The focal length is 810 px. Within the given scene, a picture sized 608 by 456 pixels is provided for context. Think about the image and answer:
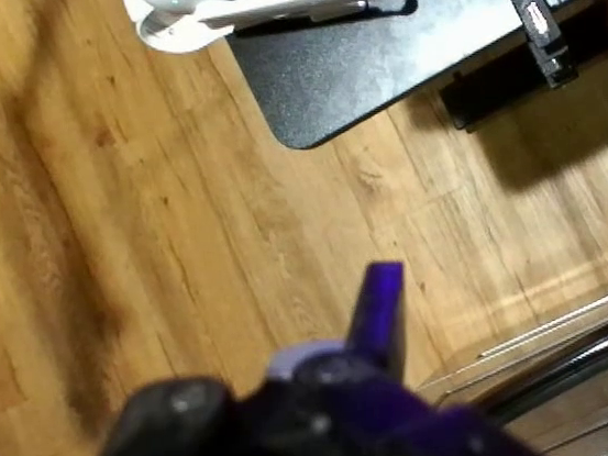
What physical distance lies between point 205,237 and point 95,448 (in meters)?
0.42

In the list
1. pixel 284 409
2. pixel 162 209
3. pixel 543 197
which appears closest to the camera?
pixel 284 409

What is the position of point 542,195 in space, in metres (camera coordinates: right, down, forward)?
(0.392, -0.054, 1.290)

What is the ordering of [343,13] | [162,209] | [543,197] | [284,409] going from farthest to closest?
[162,209] > [543,197] > [343,13] > [284,409]

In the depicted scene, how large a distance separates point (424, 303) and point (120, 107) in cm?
63.7

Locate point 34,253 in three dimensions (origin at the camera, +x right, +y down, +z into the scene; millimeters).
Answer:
(-465, 43, 1563)

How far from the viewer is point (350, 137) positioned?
4.598 feet

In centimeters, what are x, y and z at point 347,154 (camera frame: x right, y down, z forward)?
(7.7, -12.7, 140.3)

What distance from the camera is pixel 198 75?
145.3 cm

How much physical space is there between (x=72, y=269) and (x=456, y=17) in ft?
3.80

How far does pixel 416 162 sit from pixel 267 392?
1263mm

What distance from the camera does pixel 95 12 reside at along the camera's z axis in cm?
151.8

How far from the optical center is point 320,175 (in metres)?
1.39

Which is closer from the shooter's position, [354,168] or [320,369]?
[320,369]

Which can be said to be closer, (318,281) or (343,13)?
(343,13)

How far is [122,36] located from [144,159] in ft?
0.72

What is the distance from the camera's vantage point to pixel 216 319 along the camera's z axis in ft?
4.78

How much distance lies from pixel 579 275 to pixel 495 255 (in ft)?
0.47

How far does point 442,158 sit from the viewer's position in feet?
4.42

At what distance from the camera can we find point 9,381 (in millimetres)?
1578

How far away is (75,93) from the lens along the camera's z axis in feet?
5.04

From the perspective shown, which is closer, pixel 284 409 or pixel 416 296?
pixel 284 409

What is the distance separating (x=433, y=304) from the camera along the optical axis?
136.2 centimetres
